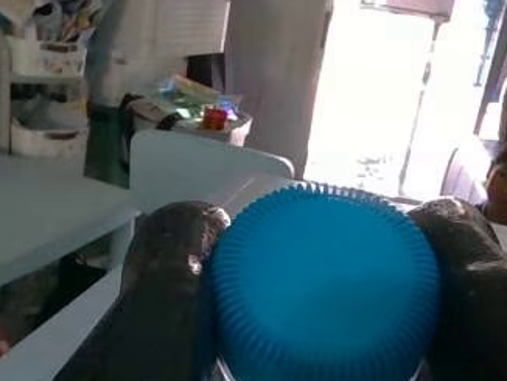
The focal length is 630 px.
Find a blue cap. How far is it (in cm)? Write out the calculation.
Location: (325, 276)
Edge pixels: (218, 306), (437, 306)
Apparent size = 437 − 218 = 219 px
True size ≈ 2.7 cm
Distance from the camera = focal length × true size / apparent size = 630 × 2.7 / 219 = 7.8 cm
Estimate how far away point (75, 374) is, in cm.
6.3
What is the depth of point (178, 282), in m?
0.074
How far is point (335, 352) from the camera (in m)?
0.073
